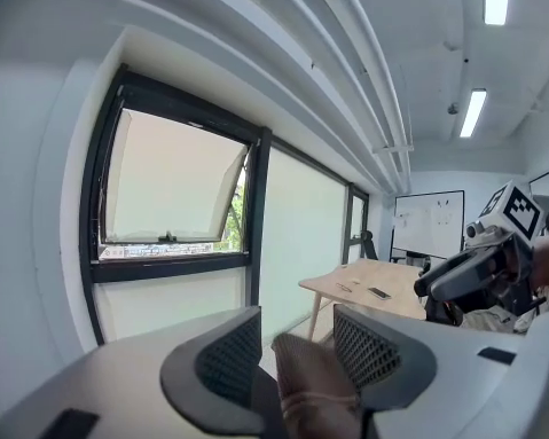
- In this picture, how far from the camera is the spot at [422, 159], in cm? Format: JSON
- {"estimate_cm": 290}
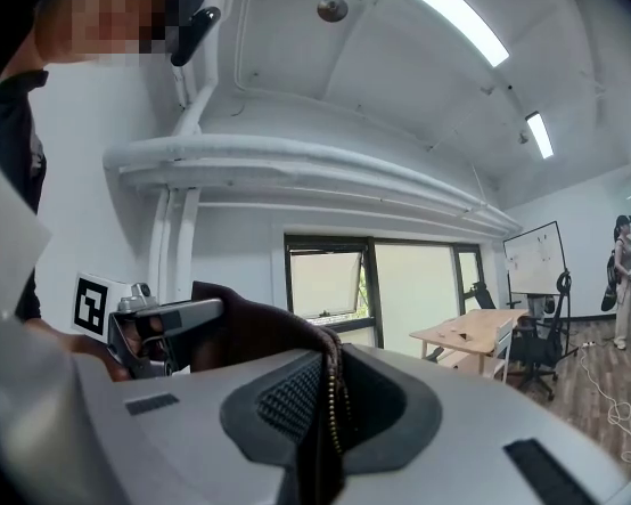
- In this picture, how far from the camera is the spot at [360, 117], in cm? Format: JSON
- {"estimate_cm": 171}
